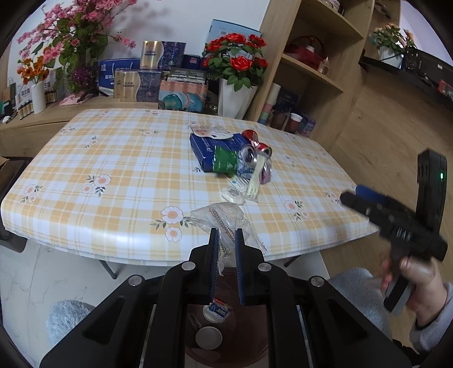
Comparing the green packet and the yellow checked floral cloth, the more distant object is the green packet.
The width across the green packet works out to 5 cm.
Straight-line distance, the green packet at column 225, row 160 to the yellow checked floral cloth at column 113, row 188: 24 cm.
